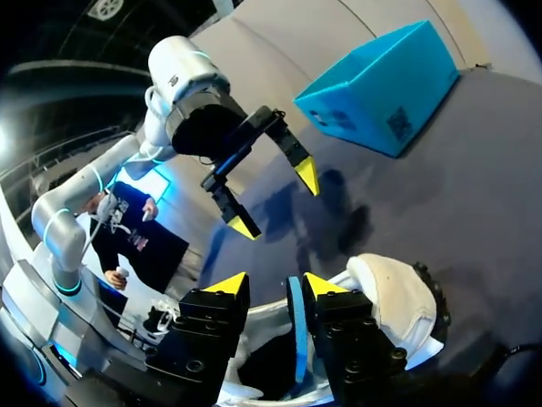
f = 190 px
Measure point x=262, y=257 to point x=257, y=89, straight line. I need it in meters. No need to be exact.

1.45

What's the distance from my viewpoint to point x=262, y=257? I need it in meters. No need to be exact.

0.39

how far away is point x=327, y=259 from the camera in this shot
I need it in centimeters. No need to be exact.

25

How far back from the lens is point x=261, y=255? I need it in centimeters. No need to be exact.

40

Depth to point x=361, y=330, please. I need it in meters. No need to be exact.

0.06

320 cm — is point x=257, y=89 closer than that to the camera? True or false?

true

